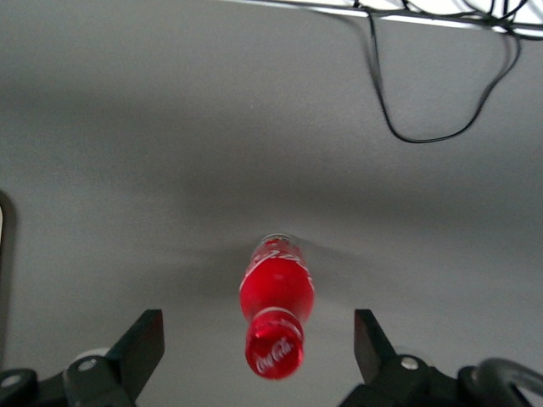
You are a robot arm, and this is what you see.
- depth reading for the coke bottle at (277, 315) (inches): 6.1
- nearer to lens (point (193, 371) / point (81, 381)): point (81, 381)
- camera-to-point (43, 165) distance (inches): 12.7
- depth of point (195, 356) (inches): 13.2
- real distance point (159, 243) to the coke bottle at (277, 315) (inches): 8.3
